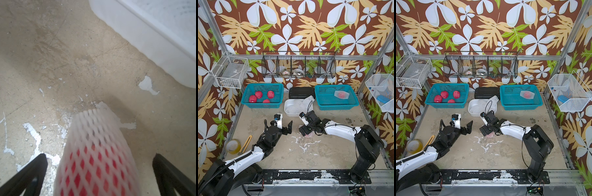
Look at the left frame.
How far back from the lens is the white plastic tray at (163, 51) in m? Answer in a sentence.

The range from the camera to the white plastic tray at (163, 51) is 0.124 meters.

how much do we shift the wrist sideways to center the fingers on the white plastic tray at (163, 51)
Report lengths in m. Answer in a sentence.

Seen from the wrist camera, the white plastic tray at (163, 51) is offset from the fingertips by 0.071 meters to the right.

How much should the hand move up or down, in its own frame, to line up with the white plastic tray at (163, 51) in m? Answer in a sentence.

In the gripper frame, the vertical correction needed to align with the white plastic tray at (163, 51) is 0.076 meters up.

